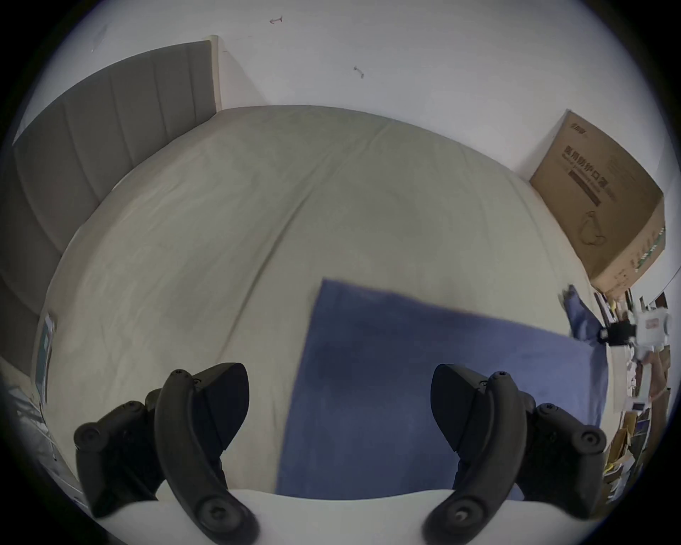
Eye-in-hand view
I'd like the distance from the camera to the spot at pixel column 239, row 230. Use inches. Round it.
Approximately 8 in
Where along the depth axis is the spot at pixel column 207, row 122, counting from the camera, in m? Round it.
Approximately 0.48 m
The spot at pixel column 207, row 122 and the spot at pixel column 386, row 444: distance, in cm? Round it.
Approximately 92 cm
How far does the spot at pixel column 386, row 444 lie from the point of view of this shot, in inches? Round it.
Approximately 5 in
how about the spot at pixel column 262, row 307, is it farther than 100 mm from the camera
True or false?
True
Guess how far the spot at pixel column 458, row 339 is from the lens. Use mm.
Approximately 171 mm
